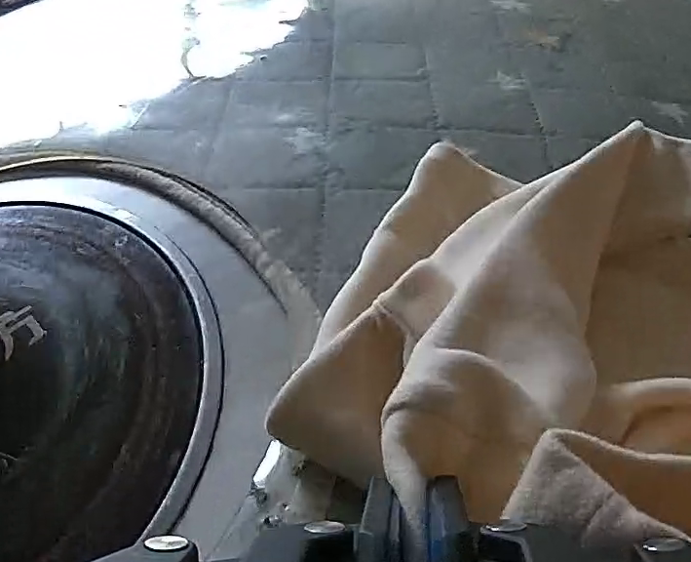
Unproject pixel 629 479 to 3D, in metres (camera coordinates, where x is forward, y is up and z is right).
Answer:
(0.166, -0.049, 0.070)

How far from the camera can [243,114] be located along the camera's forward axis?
0.368m

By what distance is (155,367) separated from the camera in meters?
0.252

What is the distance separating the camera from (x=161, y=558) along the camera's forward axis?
93 mm

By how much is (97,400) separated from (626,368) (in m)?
0.177

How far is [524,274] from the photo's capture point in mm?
210

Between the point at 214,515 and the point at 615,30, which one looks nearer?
the point at 214,515

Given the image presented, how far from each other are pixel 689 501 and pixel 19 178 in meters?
0.326

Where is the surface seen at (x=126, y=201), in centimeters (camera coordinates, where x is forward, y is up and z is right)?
(32.1, 3.7, -10.1)

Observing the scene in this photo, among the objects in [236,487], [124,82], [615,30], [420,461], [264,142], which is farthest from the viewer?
[615,30]

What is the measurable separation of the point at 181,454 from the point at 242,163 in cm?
15.5

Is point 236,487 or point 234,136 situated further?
point 234,136

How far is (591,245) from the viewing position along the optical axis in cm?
23.0

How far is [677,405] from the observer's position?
0.627 feet

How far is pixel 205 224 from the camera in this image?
1.011ft

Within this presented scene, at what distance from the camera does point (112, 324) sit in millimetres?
268

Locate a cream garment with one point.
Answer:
(603,337)

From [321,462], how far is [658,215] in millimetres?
163

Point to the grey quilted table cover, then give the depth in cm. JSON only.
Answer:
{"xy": [408, 73], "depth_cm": 39.9}
